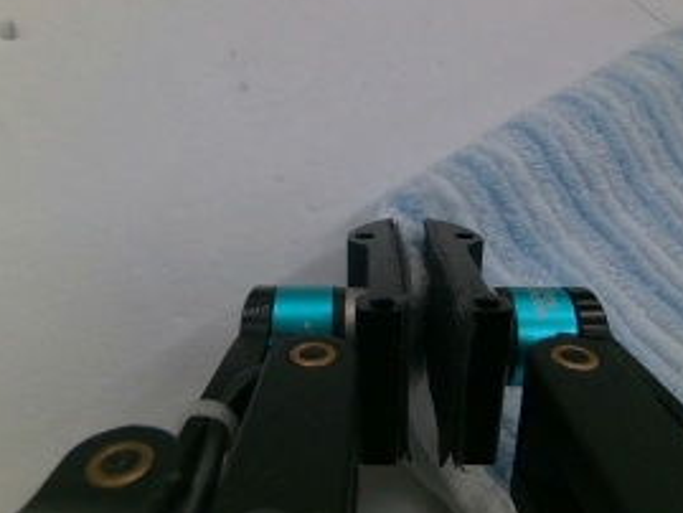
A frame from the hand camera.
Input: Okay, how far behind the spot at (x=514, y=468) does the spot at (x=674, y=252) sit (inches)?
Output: 1.7 in
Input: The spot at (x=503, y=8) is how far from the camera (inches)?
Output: 7.0 in
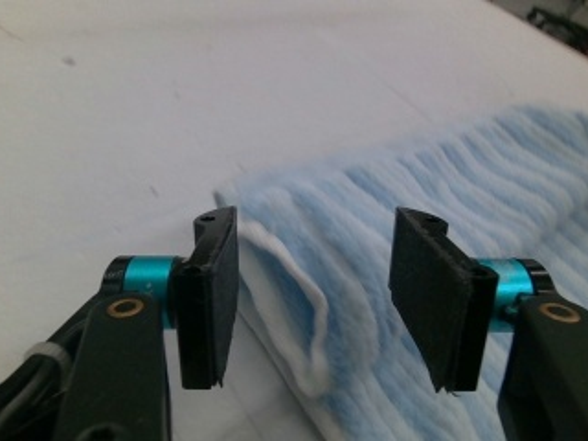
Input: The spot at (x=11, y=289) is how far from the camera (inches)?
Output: 4.7 in
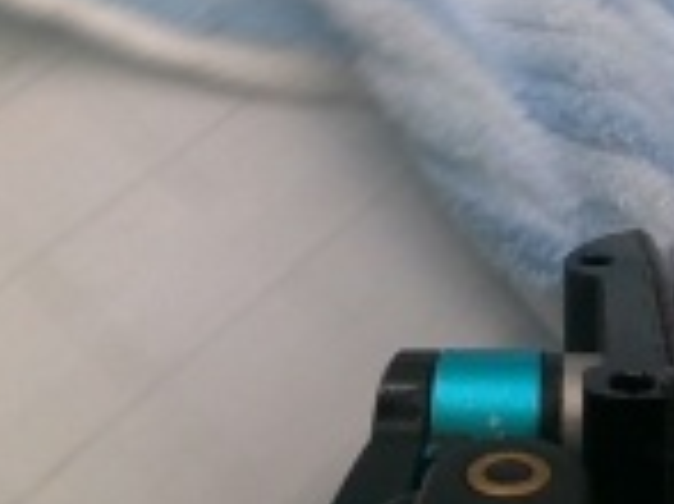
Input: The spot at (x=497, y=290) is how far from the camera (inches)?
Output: 4.5 in
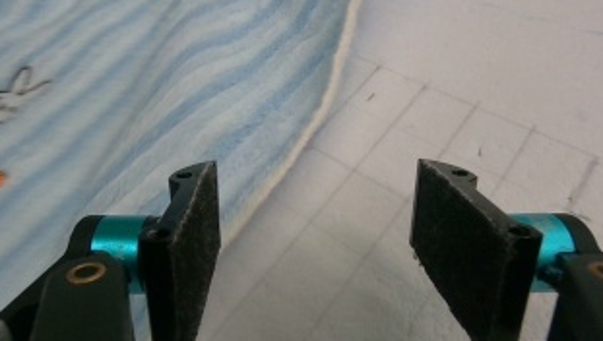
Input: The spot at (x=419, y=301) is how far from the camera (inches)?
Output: 4.5 in
